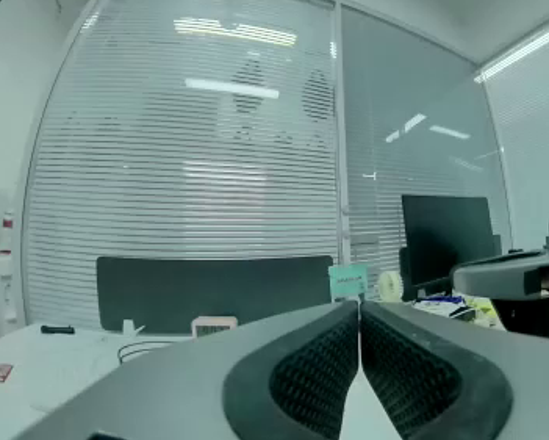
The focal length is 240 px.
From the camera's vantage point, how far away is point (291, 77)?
93.0cm

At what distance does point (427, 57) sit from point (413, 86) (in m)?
0.323

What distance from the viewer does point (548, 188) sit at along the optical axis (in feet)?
2.509

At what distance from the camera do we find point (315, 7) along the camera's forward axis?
38.05 inches

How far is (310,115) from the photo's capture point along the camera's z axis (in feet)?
3.048

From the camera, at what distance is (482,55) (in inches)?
40.07

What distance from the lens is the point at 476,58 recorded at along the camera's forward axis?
1055 millimetres

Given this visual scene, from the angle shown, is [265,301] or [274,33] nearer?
[265,301]

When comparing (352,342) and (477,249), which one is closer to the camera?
(352,342)

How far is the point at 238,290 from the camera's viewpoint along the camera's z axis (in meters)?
0.793

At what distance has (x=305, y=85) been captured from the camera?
935mm

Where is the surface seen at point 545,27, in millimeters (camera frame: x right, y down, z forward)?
(1588, -1216, 529)

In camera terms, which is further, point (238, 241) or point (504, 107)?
point (504, 107)

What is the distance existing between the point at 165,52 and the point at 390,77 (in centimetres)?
106.7

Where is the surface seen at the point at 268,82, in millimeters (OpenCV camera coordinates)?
(-53, -572, 916)

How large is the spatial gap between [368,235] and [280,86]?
727 mm

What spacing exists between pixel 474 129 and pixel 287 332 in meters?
1.633

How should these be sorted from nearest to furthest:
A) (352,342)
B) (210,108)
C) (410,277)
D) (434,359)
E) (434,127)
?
(434,359), (352,342), (410,277), (210,108), (434,127)

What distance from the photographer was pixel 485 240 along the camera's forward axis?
2.730 feet

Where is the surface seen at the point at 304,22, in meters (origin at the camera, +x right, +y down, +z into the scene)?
(0.085, -0.979, 0.953)

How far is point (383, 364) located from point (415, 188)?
1067 mm

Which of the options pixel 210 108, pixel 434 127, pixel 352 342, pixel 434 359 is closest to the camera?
pixel 434 359

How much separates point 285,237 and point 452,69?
4.918ft
